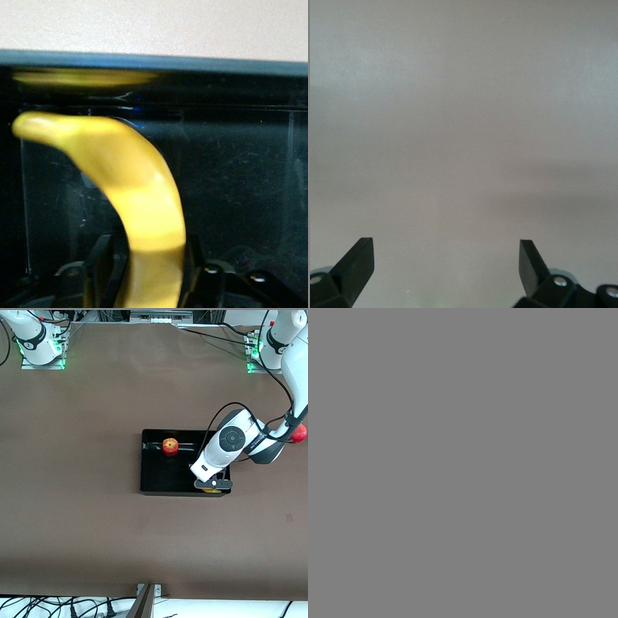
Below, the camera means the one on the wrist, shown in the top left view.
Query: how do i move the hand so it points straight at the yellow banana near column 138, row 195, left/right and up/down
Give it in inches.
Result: left: 0.2 in, up: 1.6 in
